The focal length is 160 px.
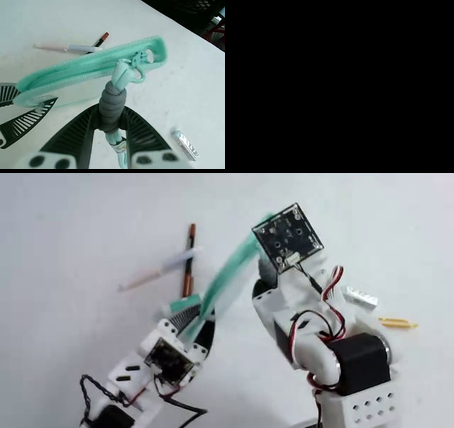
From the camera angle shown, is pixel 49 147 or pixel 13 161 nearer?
pixel 49 147

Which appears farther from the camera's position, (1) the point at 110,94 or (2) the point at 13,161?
(2) the point at 13,161

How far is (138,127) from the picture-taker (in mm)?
104

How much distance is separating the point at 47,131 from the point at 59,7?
0.294 meters

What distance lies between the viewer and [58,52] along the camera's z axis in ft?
1.158

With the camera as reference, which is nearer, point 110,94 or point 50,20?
point 110,94

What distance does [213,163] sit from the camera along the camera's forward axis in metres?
0.325

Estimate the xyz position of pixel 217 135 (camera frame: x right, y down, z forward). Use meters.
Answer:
(0.230, 0.115, 0.344)

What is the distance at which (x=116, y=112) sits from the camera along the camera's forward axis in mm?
117

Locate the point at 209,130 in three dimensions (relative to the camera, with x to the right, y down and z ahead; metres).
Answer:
(0.213, 0.105, 0.345)

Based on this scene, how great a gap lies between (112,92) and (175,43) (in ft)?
1.177

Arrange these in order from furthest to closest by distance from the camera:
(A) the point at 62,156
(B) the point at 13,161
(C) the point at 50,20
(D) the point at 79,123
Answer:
(C) the point at 50,20
(B) the point at 13,161
(D) the point at 79,123
(A) the point at 62,156

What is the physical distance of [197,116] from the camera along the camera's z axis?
353 millimetres

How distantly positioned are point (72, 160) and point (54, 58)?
1.003 ft

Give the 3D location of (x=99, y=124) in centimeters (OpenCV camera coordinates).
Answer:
(-0.8, 3.3, 12.3)

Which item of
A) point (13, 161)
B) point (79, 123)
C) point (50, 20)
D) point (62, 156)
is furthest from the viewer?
point (50, 20)

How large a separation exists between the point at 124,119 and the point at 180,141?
0.861 feet

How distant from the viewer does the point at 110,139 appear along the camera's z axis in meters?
0.140

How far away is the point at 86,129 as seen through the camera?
0.100 metres

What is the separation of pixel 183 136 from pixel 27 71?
1.141ft

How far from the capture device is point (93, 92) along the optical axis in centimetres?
33.1

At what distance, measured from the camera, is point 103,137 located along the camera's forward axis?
31.6 centimetres

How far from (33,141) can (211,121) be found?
36.9 cm
